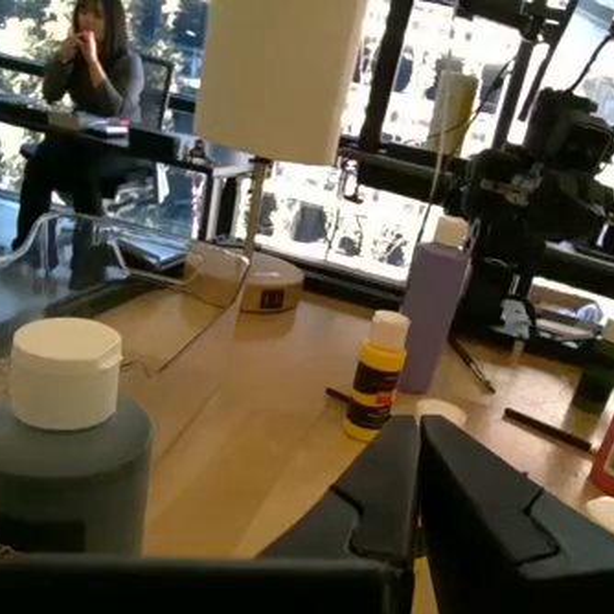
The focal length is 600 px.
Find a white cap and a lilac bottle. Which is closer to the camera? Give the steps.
White cap: pixel (65, 355), depth ≈ 17.1 cm
Lilac bottle: pixel (436, 278), depth ≈ 52.5 cm
Depths: 17.1 < 52.5
Closer to the camera: white cap
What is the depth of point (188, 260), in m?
0.684
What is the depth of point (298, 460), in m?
0.421
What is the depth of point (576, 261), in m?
1.082
